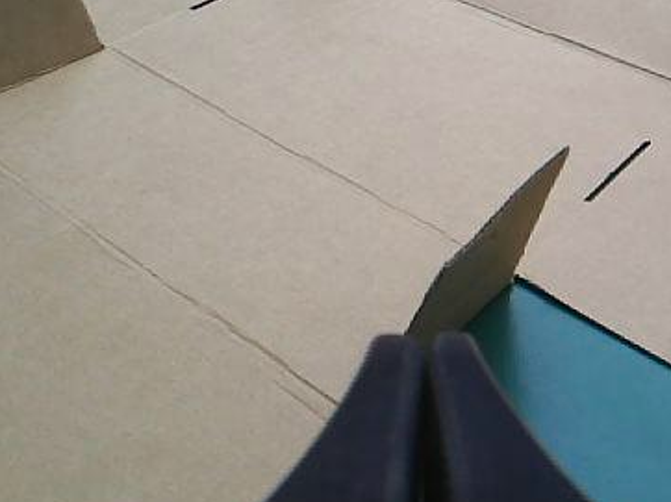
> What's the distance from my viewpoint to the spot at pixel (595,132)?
451 mm or so.
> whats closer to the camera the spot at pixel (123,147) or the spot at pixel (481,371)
It looks like the spot at pixel (481,371) is nearer.
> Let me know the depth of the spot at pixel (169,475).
Somewhere near 316 mm.
